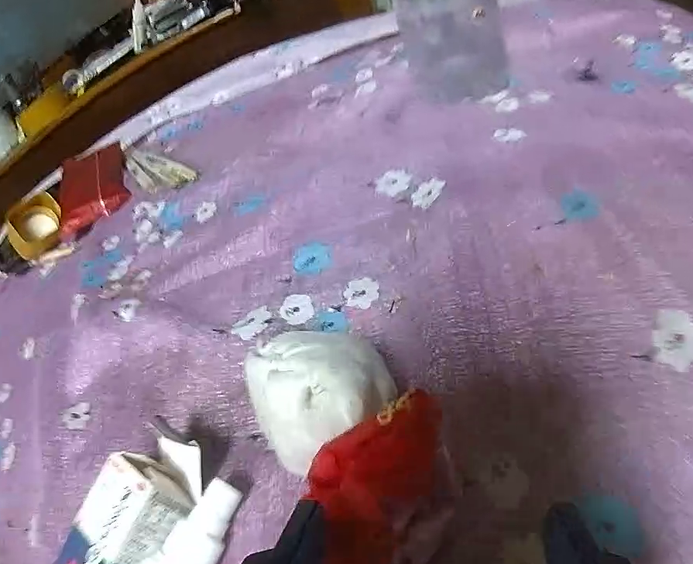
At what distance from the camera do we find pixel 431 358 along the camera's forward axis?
19.9cm

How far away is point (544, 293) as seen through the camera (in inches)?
7.91

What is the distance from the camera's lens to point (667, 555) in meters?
0.11

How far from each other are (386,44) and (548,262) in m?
0.40

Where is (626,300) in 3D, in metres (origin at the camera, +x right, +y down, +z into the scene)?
(0.121, 0.004, 0.182)

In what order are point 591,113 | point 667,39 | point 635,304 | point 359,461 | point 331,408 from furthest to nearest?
point 667,39
point 591,113
point 635,304
point 331,408
point 359,461

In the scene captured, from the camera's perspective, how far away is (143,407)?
246mm

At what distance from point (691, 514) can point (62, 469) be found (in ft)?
1.08

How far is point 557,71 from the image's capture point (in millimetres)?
349

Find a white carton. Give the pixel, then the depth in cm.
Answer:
(125, 526), 15.9 cm

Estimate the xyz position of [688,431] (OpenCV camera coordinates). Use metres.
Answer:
(0.125, 0.050, 0.135)

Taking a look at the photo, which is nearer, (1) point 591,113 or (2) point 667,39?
(1) point 591,113

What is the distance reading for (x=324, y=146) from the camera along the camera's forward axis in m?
0.37

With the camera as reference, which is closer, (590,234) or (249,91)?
(590,234)

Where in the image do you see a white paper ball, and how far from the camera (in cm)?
(319, 386), 15.2 cm

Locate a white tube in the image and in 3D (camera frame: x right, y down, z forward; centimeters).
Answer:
[195, 549], at (-6.2, 9.7, 15.4)

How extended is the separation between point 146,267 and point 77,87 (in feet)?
2.17

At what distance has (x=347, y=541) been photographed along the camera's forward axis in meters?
0.12

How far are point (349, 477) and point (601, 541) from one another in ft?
0.29

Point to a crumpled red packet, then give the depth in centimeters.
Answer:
[381,472], 12.1 centimeters

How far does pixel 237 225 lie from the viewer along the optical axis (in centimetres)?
33.0
